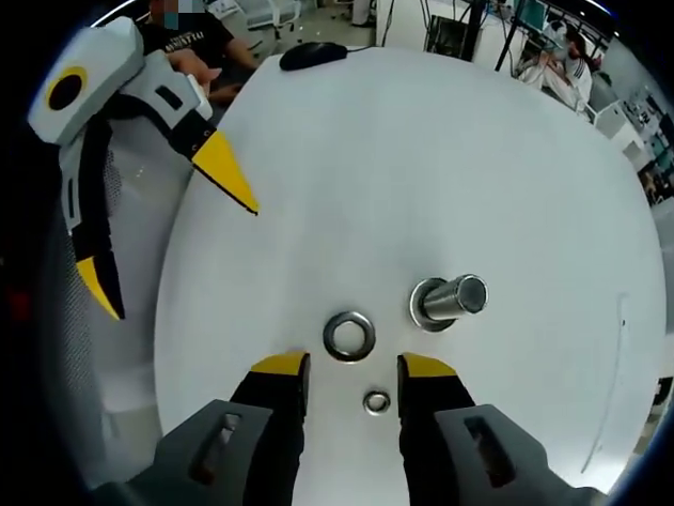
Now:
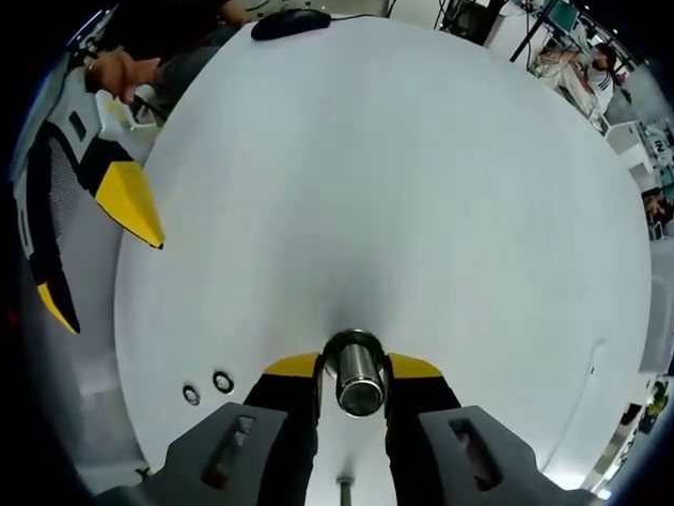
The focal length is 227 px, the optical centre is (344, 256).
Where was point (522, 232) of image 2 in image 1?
[536, 203]
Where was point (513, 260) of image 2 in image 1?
[534, 224]
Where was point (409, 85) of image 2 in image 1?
[427, 101]
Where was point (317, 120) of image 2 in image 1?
[364, 130]
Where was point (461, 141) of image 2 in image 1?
[476, 140]
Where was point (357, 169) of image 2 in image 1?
[405, 164]
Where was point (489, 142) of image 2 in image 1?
[496, 139]
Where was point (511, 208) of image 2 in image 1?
[522, 185]
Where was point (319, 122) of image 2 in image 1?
[367, 132]
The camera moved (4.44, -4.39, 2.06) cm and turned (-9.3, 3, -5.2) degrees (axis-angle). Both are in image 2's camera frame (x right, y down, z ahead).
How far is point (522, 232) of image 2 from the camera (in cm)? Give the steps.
Same point in image 1: (536, 203)
Lens distortion: too large to triangulate
Depth by eye ≈ 14.6 cm
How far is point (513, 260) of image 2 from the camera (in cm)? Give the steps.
Same point in image 1: (534, 224)
Lens distortion: too large to triangulate
Depth by eye ≈ 14.3 cm
